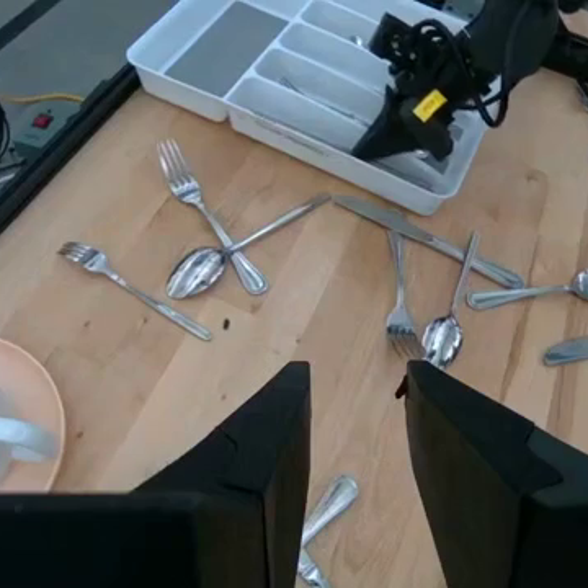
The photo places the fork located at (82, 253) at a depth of 491 mm.
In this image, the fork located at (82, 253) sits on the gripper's left.
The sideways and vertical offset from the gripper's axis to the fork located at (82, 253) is 220 mm to the left and 73 mm down.
